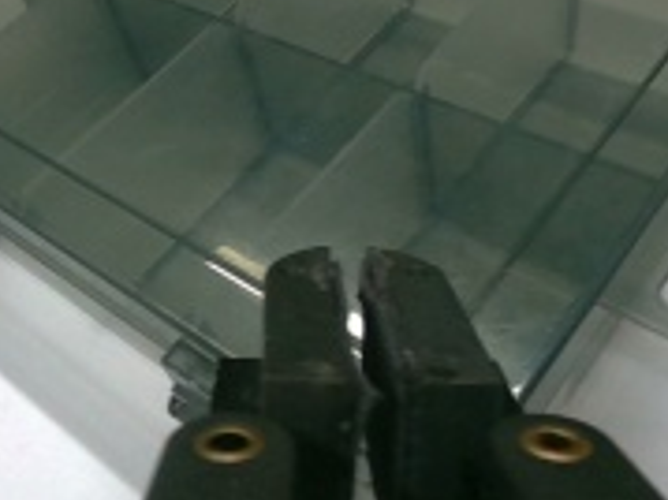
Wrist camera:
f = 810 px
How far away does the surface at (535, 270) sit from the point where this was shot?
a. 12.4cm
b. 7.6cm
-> a.
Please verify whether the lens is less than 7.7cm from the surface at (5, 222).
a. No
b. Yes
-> a.
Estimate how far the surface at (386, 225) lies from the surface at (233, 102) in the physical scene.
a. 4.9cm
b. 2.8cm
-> a.
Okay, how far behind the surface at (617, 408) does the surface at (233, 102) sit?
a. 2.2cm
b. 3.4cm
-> b.
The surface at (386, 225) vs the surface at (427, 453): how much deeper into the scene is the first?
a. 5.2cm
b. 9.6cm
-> b.
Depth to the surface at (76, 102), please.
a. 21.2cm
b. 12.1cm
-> a.
